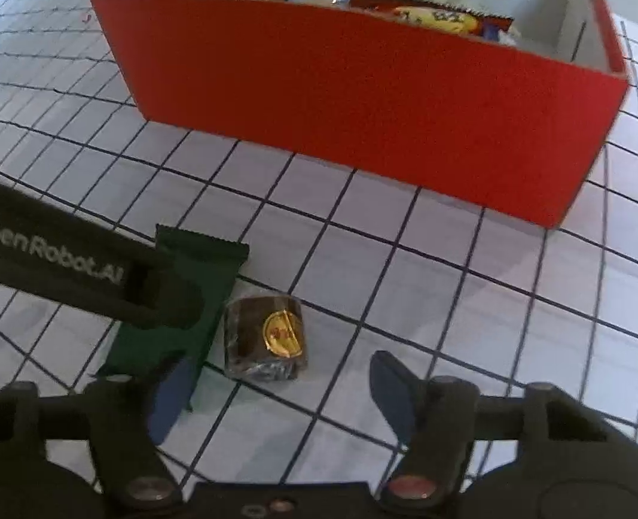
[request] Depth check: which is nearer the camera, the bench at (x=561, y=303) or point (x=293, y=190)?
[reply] The bench at (x=561, y=303)
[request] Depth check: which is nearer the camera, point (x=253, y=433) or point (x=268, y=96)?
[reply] Point (x=253, y=433)
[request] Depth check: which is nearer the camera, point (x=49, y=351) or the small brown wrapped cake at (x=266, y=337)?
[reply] The small brown wrapped cake at (x=266, y=337)
